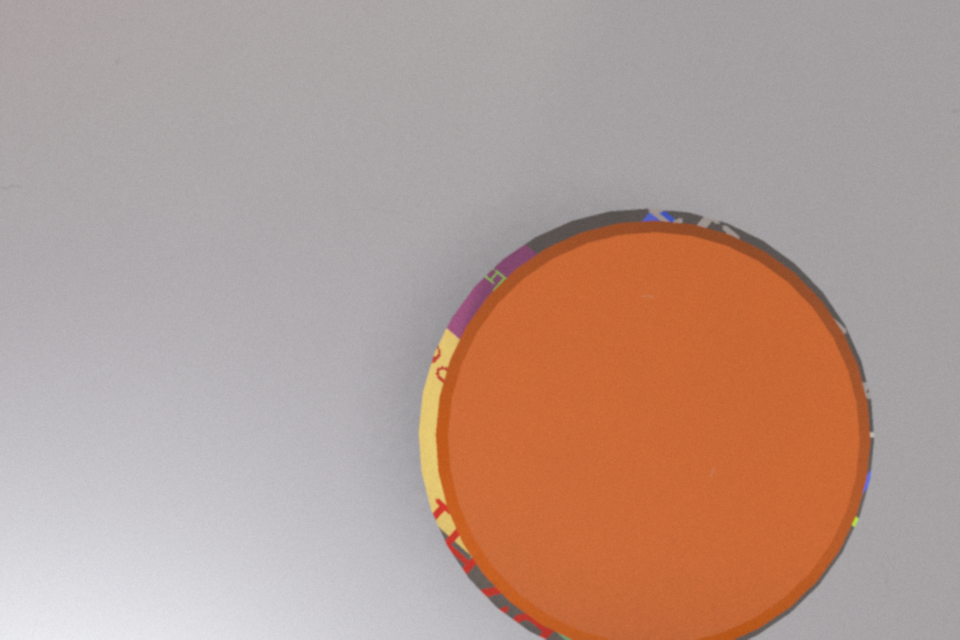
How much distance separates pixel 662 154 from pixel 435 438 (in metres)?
0.13

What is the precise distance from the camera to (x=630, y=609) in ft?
1.53

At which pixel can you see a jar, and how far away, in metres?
(646, 431), 0.469 metres

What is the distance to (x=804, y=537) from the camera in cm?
46.8

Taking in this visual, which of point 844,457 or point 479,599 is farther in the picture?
point 479,599

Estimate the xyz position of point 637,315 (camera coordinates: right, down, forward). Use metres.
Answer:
(0.025, -0.001, 0.469)

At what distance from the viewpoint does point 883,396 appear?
1.960ft

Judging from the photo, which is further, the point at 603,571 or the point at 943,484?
the point at 943,484

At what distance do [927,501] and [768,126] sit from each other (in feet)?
0.27

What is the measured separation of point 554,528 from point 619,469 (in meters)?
0.01

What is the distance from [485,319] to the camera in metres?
0.47

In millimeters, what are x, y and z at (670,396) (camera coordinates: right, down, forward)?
(30, 12, 469)

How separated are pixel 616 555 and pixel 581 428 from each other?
0.02m

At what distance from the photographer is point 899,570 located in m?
0.60

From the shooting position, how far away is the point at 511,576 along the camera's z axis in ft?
1.53

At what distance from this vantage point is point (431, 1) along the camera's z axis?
0.60m

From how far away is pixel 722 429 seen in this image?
469 mm
